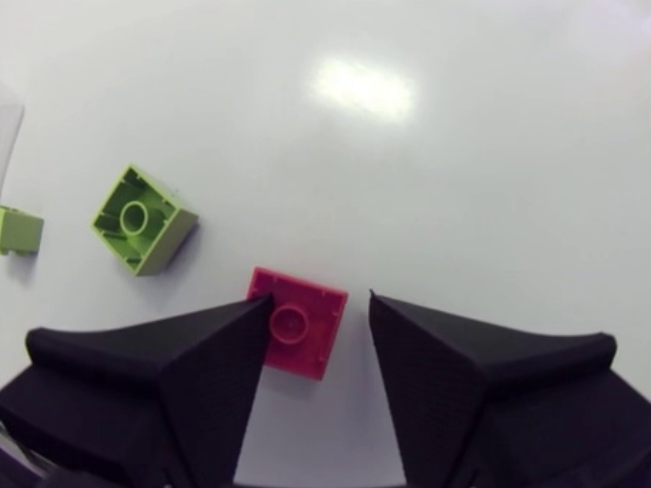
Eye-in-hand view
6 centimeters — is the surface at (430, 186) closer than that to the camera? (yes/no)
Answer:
no
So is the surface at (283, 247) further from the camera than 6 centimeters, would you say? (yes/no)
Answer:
yes
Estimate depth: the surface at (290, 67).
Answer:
roughly 13.3 centimeters
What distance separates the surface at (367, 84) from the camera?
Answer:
roughly 13.2 centimeters
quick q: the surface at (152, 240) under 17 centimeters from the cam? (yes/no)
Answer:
yes
